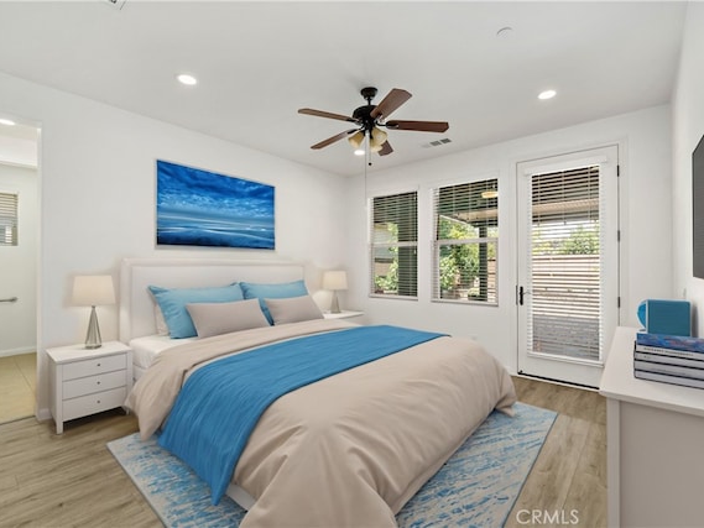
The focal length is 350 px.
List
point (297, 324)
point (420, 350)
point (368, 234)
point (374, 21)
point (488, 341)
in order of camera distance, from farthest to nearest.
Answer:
point (368, 234) > point (488, 341) > point (297, 324) > point (420, 350) > point (374, 21)

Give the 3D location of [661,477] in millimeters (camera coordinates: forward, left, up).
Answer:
(1149, -1021, -707)

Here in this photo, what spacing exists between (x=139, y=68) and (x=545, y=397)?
14.3ft

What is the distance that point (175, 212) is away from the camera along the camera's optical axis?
11.6ft

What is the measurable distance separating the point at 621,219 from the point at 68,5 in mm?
4470

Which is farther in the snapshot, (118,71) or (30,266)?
(30,266)

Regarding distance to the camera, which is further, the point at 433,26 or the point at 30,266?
the point at 30,266

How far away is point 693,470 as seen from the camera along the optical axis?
1099 millimetres

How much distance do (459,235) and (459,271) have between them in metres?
0.45

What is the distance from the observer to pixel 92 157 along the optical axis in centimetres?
300

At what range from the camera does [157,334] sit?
324cm

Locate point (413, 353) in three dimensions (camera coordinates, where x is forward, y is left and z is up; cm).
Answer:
(246, -44, -63)

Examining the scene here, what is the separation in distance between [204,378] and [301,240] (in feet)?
9.68

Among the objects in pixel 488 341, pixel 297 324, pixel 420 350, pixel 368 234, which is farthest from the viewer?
pixel 368 234

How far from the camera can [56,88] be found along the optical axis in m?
2.79

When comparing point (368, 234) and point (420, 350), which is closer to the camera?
point (420, 350)

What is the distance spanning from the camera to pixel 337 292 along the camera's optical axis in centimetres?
531

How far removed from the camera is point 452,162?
4.39 metres

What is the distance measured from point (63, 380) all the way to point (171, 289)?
3.37 ft

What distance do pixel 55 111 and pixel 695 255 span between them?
174 inches

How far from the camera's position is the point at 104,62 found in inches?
96.1

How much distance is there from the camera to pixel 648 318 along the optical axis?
2.02 metres

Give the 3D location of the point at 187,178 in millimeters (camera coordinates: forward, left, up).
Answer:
(3610, 1725, 895)
